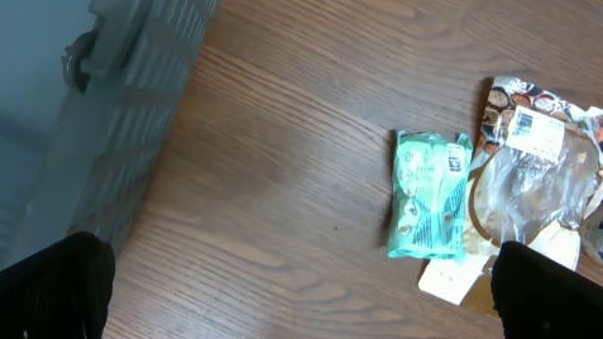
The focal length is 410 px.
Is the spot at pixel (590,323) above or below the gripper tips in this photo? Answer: Below
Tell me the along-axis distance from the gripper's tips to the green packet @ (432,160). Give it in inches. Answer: Approx. 10.2 in
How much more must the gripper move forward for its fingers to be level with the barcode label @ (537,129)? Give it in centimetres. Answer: Approx. 26.7 cm
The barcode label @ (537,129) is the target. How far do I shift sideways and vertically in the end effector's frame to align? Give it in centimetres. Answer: Right 22.5 cm, down 11.1 cm
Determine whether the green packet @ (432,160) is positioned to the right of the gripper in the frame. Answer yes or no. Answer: Yes
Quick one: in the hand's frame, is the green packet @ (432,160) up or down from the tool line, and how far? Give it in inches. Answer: Down 5.5 in
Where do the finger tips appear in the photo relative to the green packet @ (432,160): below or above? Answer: Below
